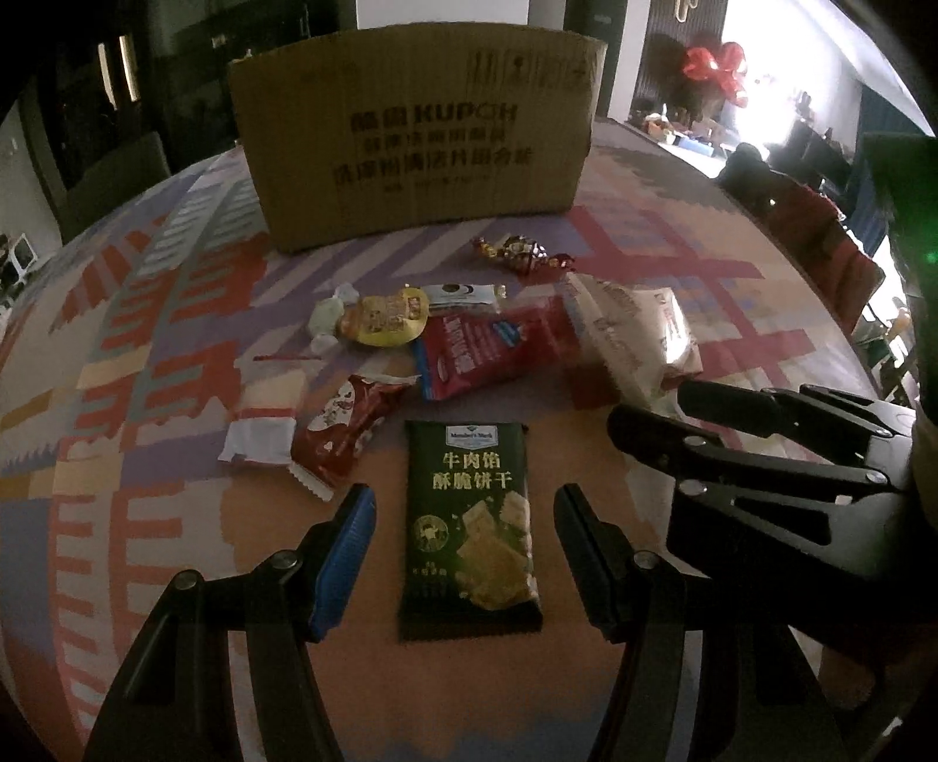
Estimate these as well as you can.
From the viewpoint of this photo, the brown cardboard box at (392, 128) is 16.6 centimeters away.
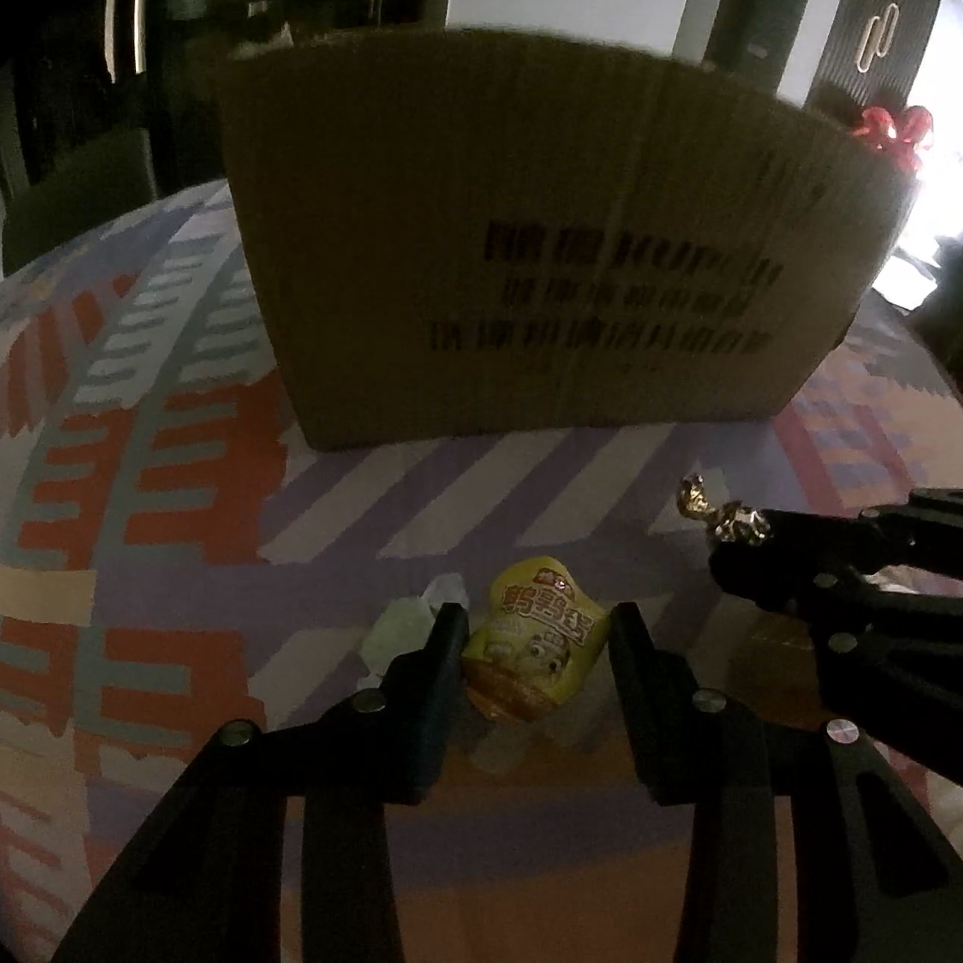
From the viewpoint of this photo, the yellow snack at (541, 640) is 11.1 centimeters away.
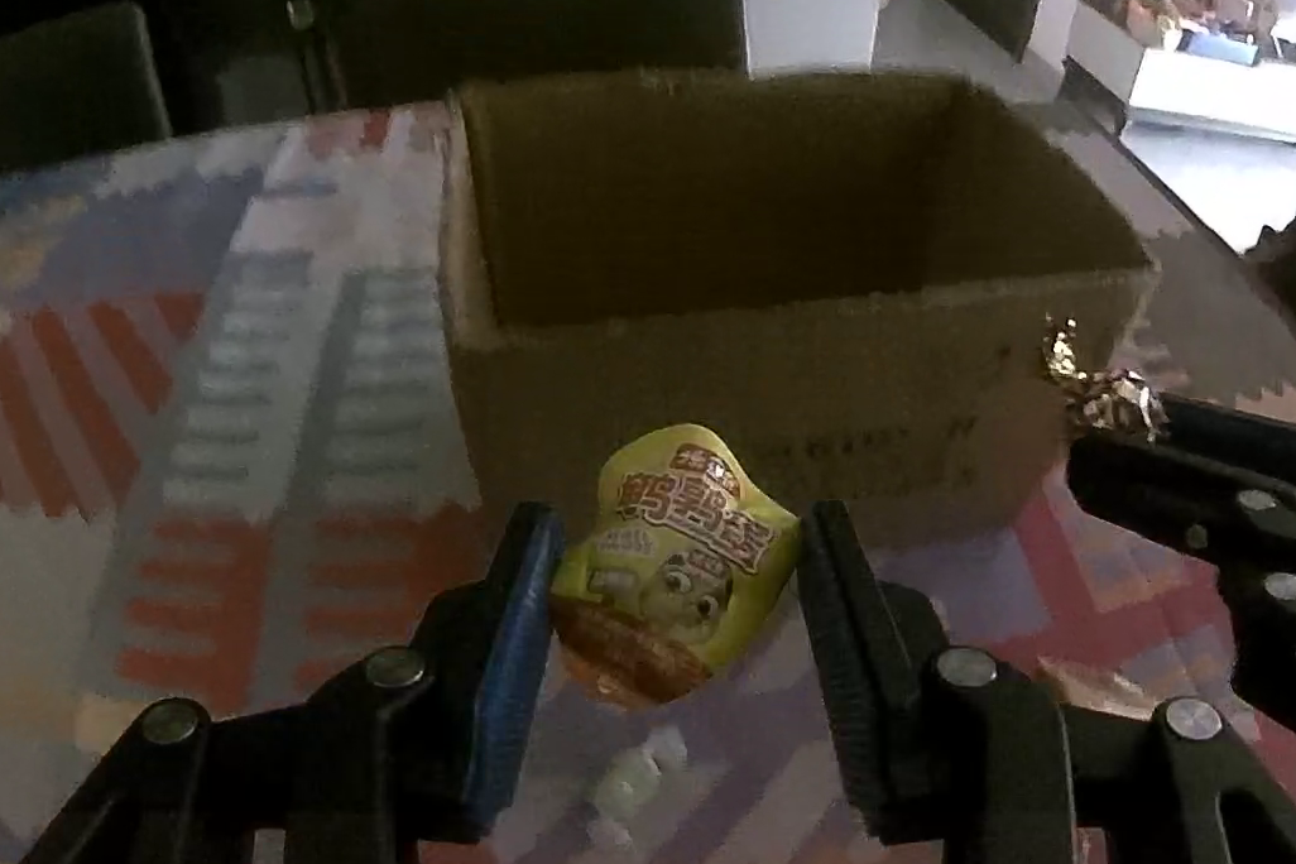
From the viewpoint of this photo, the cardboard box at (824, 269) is 38.7 centimeters away.
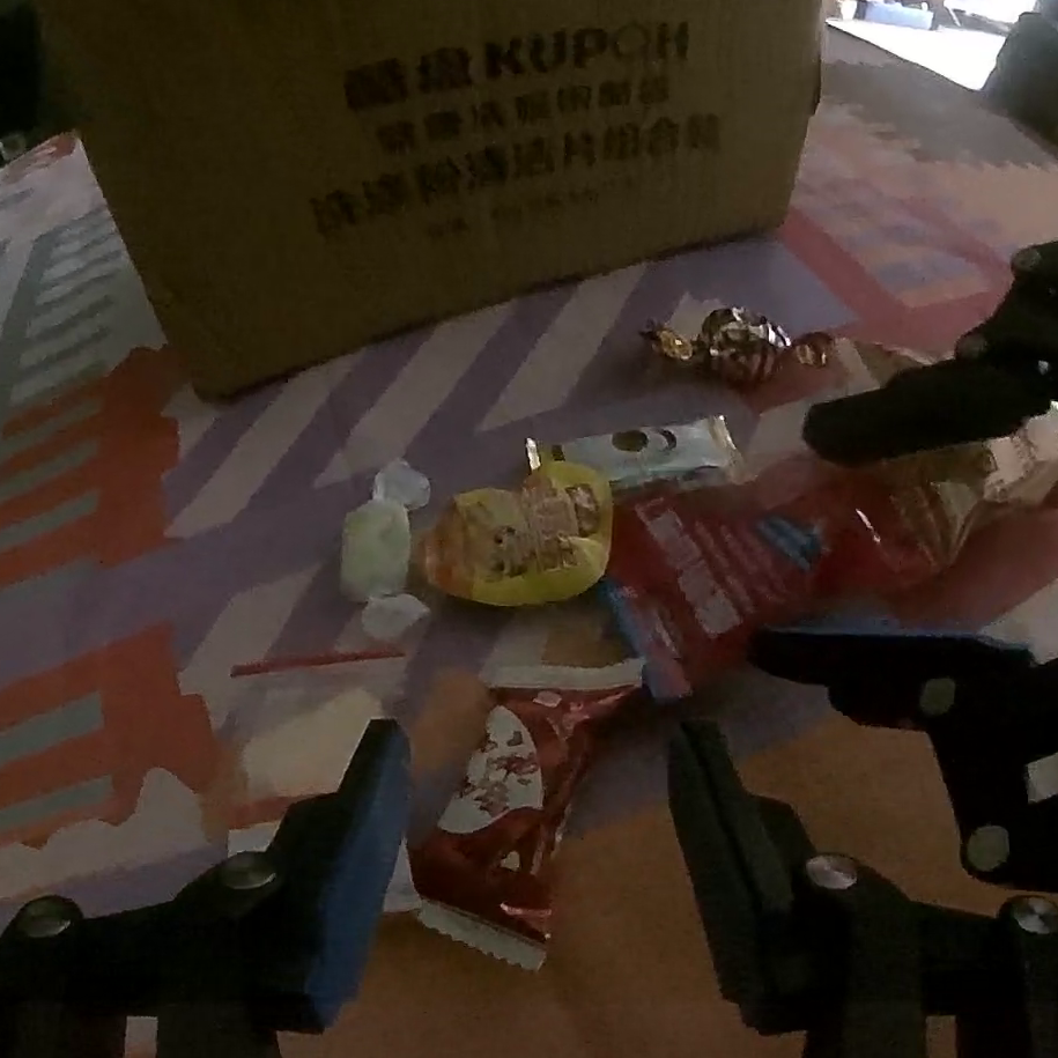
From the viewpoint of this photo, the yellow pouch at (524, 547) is 16.1 centimeters away.
